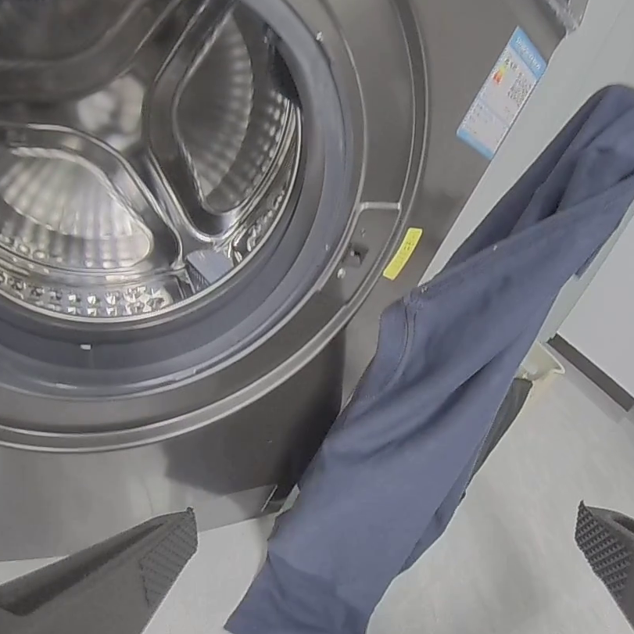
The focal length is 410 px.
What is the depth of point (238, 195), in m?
0.581
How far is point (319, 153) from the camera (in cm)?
28.8
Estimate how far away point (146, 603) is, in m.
0.071
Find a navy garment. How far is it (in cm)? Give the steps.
Location: (386, 481)
Opposite edges: (379, 331), (500, 403)
Apparent size = sqrt((500 - 379)^2 + (403 - 331)^2) = 141 px
Real size ≈ 10.2 cm
Depth = focal length * real size / apparent size = 410 * 10.2 / 141 = 29.7 cm
